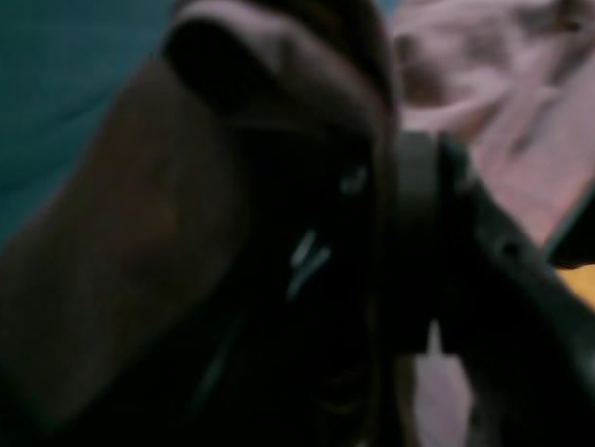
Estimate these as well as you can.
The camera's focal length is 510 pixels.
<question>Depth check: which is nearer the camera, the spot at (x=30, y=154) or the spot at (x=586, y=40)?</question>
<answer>The spot at (x=30, y=154)</answer>
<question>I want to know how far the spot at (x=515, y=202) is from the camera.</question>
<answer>~9.2 inches</answer>
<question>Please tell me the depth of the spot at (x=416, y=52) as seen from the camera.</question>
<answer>~9.0 inches</answer>
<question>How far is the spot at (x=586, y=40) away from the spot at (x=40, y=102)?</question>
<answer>~10.7 inches</answer>
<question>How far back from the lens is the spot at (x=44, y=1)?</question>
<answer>~7.9 inches</answer>
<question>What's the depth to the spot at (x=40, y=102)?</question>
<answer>~7.6 inches</answer>
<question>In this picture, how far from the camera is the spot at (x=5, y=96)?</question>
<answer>~7.5 inches</answer>
